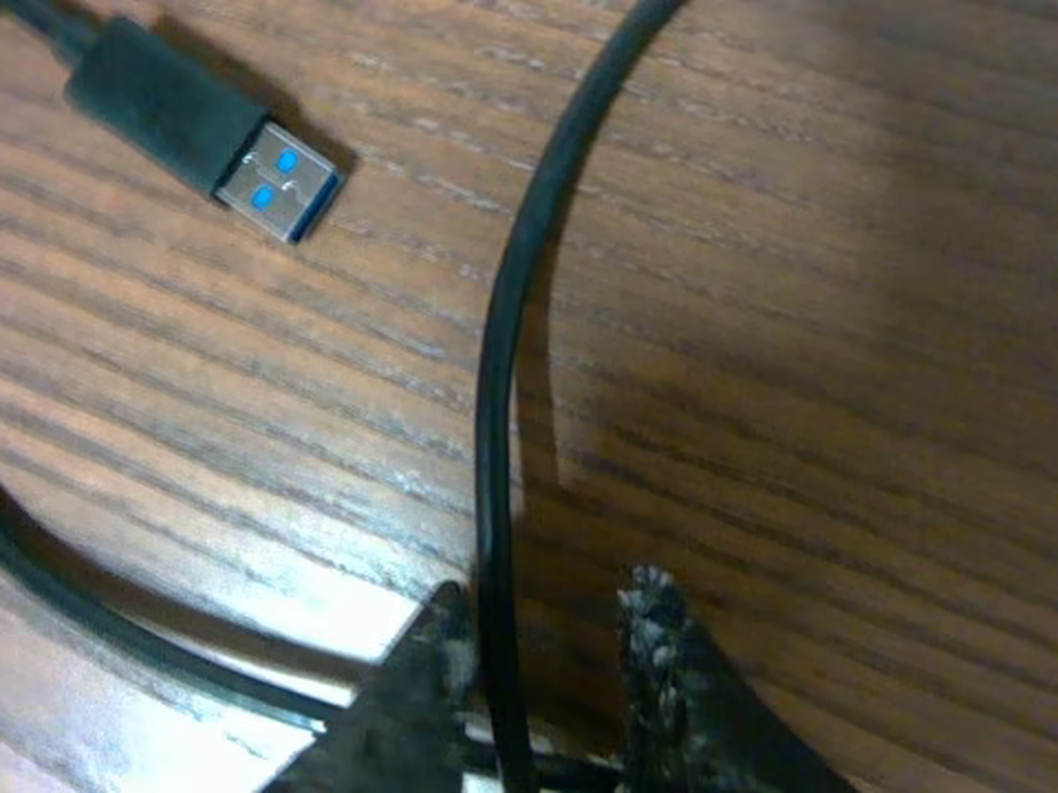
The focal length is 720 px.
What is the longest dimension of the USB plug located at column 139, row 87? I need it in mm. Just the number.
41
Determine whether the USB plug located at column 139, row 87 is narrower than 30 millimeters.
yes
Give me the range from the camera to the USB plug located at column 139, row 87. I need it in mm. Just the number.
100
